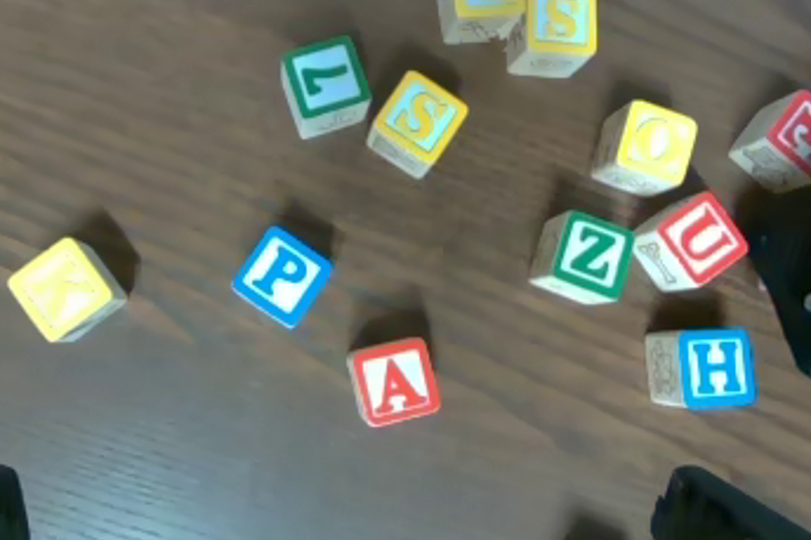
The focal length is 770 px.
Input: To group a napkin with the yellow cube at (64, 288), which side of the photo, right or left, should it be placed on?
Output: left
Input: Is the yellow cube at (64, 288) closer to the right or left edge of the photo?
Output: left
